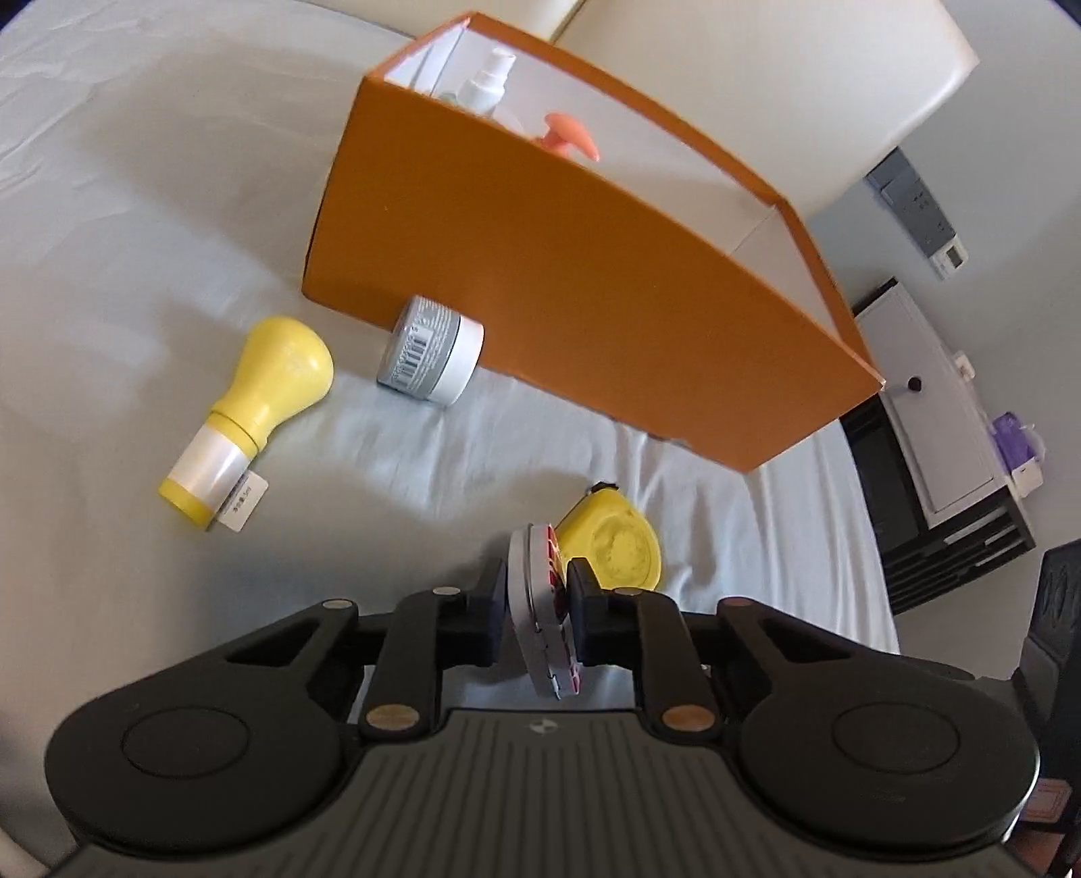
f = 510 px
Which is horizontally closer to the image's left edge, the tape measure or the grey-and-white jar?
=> the grey-and-white jar
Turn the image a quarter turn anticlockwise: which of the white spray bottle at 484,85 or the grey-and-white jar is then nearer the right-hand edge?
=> the grey-and-white jar
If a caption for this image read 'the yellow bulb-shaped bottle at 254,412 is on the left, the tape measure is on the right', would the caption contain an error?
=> no
